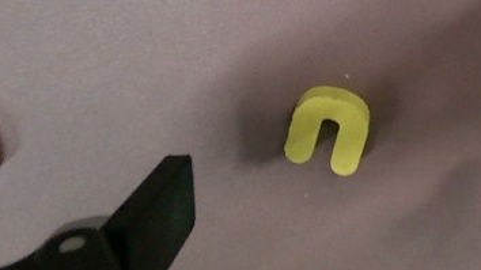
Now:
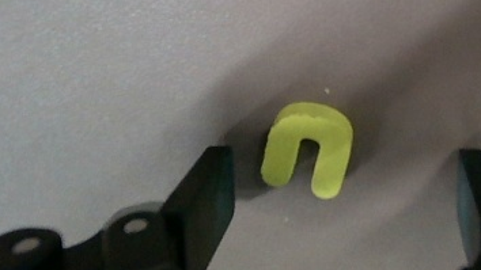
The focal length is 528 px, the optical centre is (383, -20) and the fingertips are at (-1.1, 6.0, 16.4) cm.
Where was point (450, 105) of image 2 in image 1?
[463, 91]
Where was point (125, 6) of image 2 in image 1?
out of view
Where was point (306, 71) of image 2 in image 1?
[328, 57]
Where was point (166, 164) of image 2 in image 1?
[197, 141]
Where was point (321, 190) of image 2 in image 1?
[340, 167]
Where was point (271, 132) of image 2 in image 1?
[294, 112]
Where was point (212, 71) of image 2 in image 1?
[242, 55]
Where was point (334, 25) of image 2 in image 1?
[355, 15]
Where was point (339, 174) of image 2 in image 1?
[357, 152]
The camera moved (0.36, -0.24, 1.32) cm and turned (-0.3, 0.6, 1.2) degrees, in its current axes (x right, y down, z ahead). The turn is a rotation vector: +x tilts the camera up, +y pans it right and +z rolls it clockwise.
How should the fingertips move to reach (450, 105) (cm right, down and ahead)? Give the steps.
In image 1: (463, 91)
Lens distortion: small
Without the rotation = (463, 91) rotated by (0.3, -0.6, -1.2) degrees = (460, 86)
Parallax in y = 86 − 105 = -19 px
Pixels from centre = 86 − (-20) = 106 px
Depth = (focal length × move down − pixels from centre × move ahead) ÷ parallax = (528 × (-0.24) − 106 × 1.32) ÷ (-19) = (-126.72 − 139.92) ÷ (-19) = -266.64 ÷ (-19) = 14.0 cm
Right of the camera = (x − centre x) × depth ÷ focal length = (450 − 383) × 14.0 ÷ 528 = 1.8 cm
Down from the camera = (y − centre y) × depth ÷ focal length = (105 − (-20)) × 14.0 ÷ 528 = 3.3 cm
From the fingertips = (right, down, depth) − fingertips = (1.8, 3.3, 14.0) − (-1.1, 6.0, 16.4) = (2.9, -2.7, -2.4) cm
Between the fingers? no
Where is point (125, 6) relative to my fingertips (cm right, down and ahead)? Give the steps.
In image 1: out of view, so can't triangulate
Estimated depth ≈ 14.6 cm
Right of the camera = (x − centre x) × depth ÷ focal length = (125 − 383) × 14.6 ÷ 528 = -7.1 cm
Down from the camera = (y − centre y) × depth ÷ focal length = (6 − (-20)) × 14.6 ÷ 528 = 0.7 cm
From the fingertips = (right, down, depth) − fingertips = (-7.1, 0.7, 14.6) − (-1.1, 6.0, 16.4) = (-6.0, -5.3, -1.8) cm
Between the fingers? no
